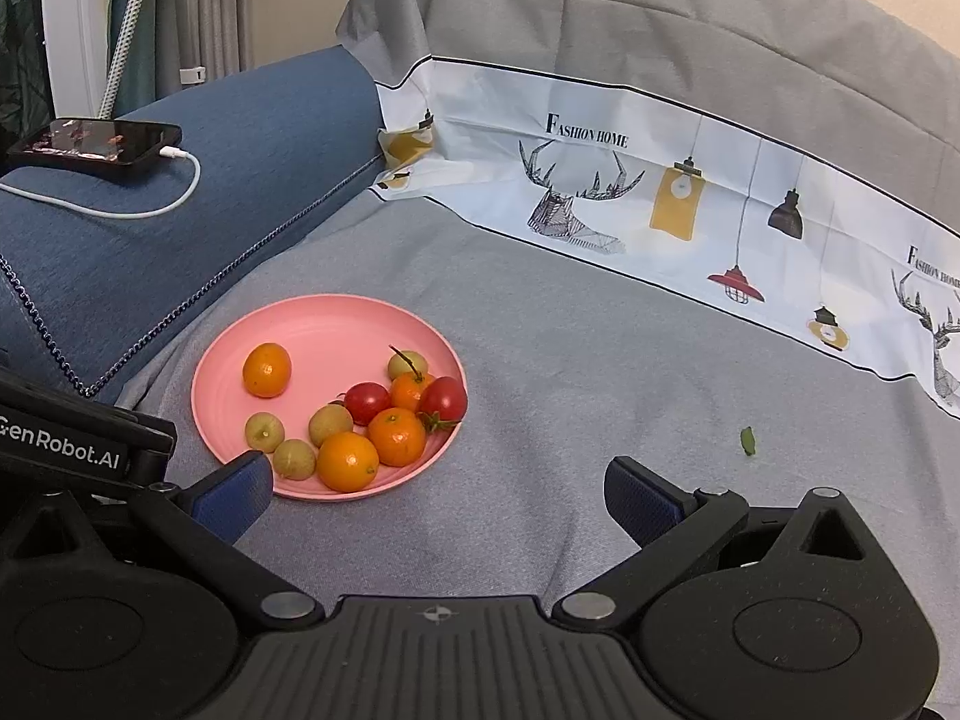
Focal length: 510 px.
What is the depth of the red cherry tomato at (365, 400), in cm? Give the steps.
Physical span ≈ 2.9 cm
Edge pixels: (350, 413), (384, 387)
Span in pixels = sqrt((384 - 350)^2 + (413 - 387)^2) = 43 px
Distance = focal length * physical span / span in pixels = 510 * 2.9 / 43 = 34.4 cm
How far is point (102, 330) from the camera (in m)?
0.302
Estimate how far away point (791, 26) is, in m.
0.476
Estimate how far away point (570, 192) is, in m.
0.657
